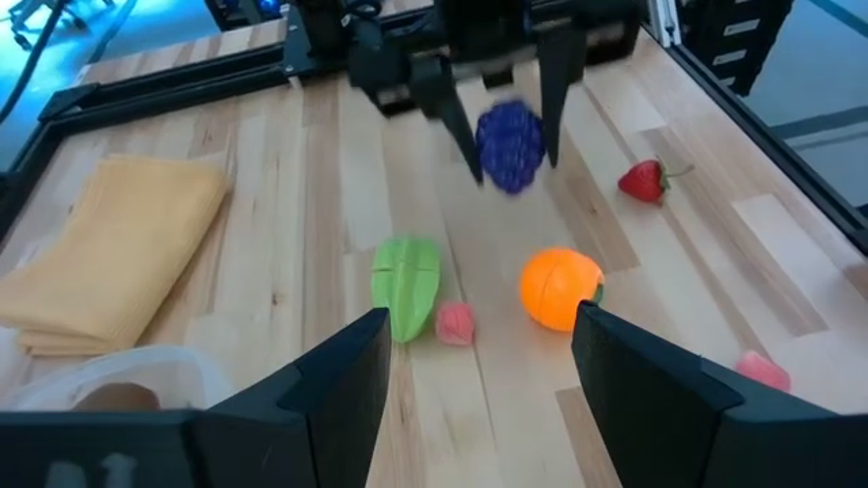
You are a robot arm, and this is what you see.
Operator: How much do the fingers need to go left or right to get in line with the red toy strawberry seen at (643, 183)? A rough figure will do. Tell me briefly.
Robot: Estimate: 148 mm right.
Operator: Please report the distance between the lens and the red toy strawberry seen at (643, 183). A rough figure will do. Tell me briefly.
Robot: Roughly 339 mm.
